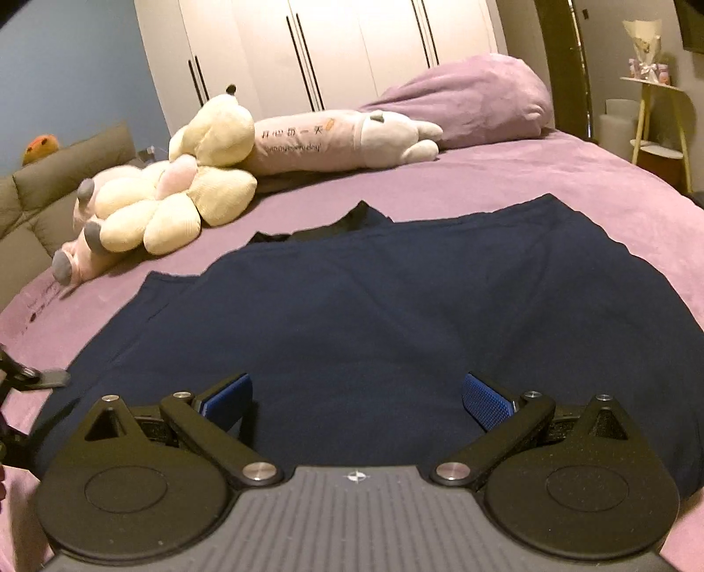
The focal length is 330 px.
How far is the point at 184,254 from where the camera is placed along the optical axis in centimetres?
59.7

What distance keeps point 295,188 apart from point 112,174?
2.132ft

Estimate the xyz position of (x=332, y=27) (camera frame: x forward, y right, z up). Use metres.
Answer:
(1.577, -0.146, 1.760)

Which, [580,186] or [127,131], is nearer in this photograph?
[580,186]

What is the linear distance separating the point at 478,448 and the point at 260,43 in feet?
8.196

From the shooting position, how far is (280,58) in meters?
1.741

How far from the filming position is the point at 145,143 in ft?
6.250

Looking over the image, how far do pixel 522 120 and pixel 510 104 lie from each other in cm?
5.0

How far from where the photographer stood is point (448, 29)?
1484mm

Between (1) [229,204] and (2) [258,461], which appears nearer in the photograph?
(2) [258,461]

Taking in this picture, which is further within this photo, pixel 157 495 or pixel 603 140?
pixel 603 140

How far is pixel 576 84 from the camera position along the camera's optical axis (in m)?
2.174

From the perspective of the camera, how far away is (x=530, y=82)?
0.647 metres

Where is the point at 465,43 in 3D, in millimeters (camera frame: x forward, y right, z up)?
(1524, 704, 1621)

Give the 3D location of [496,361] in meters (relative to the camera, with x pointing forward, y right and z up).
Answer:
(0.177, 0.083, -0.037)

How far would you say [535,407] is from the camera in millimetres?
80

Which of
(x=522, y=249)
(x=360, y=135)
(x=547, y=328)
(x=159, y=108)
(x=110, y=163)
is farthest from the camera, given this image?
(x=159, y=108)

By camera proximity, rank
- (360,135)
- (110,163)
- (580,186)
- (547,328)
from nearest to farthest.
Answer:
1. (547,328)
2. (580,186)
3. (360,135)
4. (110,163)

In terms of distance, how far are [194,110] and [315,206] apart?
2.232 m

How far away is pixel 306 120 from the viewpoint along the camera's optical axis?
685 mm

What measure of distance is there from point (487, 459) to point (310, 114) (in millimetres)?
809

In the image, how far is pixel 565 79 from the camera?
232.1cm

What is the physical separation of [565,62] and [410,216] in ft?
11.780
